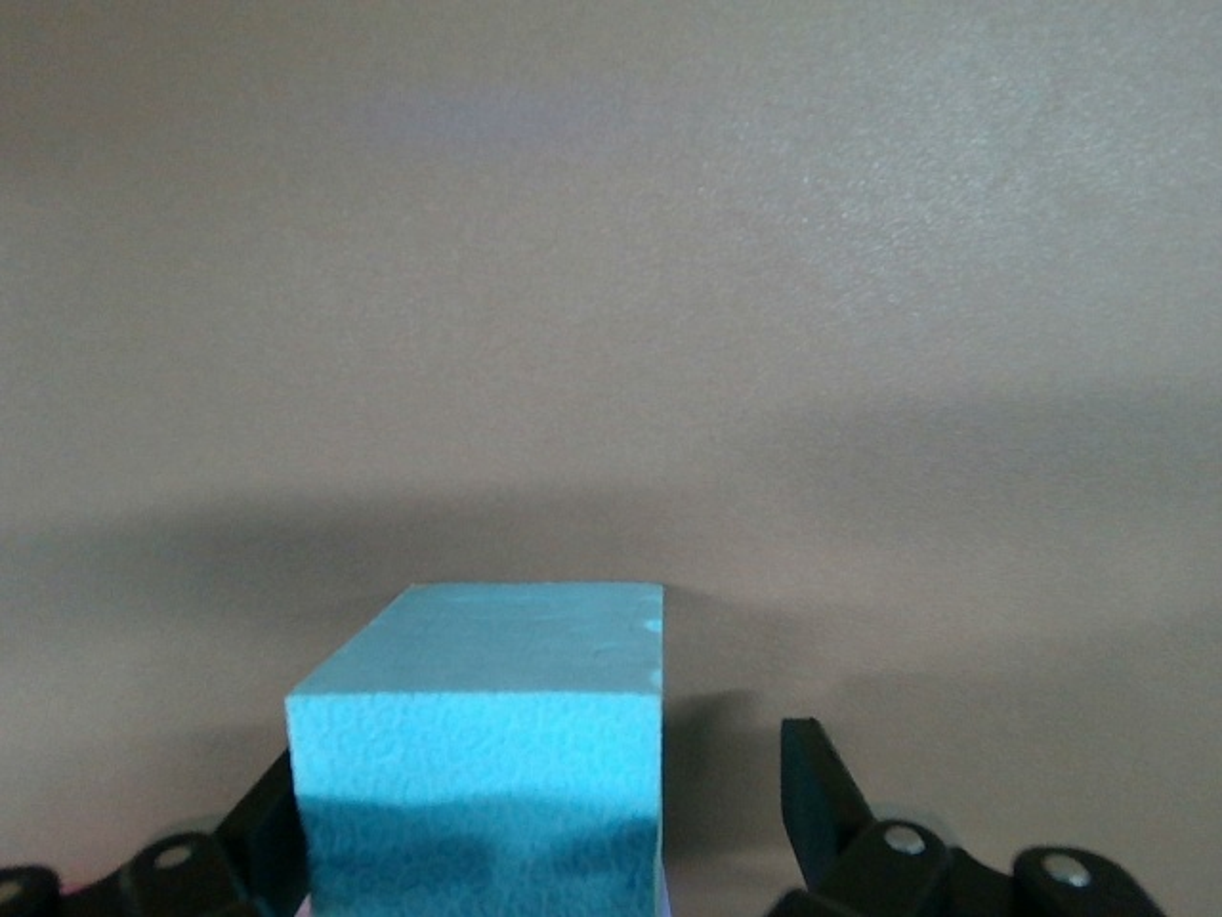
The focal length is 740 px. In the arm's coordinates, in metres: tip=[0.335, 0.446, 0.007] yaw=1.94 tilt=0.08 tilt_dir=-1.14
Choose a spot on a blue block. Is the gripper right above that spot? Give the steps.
Blue block: pixel (480, 736)
Spot straight below the gripper: (566, 730)
Gap right in the picture ≈ -0.005 m
Gap up in the picture ≈ 0.025 m
Picture right, in the arm's axes = (cos(yaw), sin(yaw)) = (cos(1.94), sin(1.94)) = (-0.361, 0.933)
Picture up, in the arm's axes = (-sin(yaw), cos(yaw)) = (-0.933, -0.361)
Move = gap right × picture right + gap up × picture up = -0.005 × (-0.361, 0.933) + 0.025 × (-0.933, -0.361) = (-0.022, -0.014) m
Target = tip + move = (0.335, 0.446) + (-0.022, -0.014) = (0.313, 0.432) m
Distance to move = √((-0.022)² + (-0.014)²) = 0.026 m
Lined up (within 0.02 m)? 0.026 ≥ 0.02, so no
